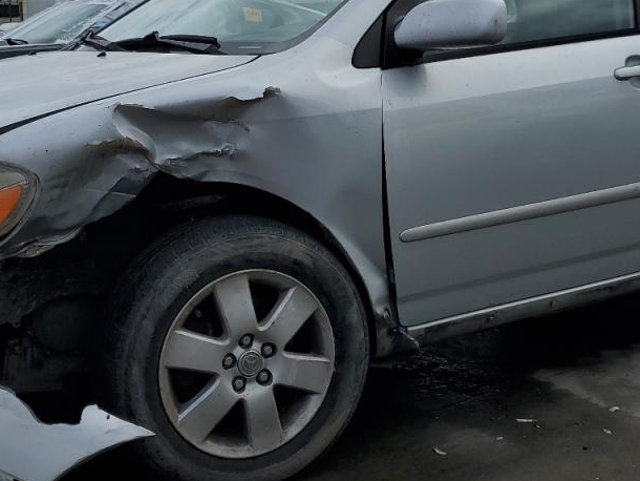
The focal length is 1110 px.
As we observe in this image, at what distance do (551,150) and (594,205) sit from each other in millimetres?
254

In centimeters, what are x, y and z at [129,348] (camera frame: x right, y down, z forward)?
(-44, 25, 256)

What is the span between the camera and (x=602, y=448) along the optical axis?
308 cm

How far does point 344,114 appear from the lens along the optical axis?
2832 mm

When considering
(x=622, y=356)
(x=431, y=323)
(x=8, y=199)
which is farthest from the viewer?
(x=622, y=356)

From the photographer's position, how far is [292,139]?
2763mm

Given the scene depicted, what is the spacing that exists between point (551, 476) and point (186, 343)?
40.2 inches

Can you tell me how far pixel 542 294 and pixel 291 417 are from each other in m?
0.90

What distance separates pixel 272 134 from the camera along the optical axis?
8.99ft

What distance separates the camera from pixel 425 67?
9.77 feet

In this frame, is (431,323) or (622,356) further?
(622,356)

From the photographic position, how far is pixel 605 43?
333 centimetres

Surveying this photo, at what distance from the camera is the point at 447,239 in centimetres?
301

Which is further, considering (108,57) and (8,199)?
(108,57)

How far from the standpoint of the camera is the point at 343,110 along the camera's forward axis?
2833 millimetres

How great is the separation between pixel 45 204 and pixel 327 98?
77 cm

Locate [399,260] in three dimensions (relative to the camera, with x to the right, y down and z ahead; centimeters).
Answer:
(21, 5, 296)

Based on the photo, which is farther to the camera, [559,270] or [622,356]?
[622,356]

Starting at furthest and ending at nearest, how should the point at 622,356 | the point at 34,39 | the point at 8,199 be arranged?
the point at 34,39 > the point at 622,356 > the point at 8,199

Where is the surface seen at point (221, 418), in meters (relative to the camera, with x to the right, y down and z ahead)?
(-0.24, 0.43, 2.73)

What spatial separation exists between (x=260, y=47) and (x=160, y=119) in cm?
48

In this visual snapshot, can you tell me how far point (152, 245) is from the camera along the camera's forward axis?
8.66ft

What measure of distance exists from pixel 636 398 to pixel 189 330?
1535mm
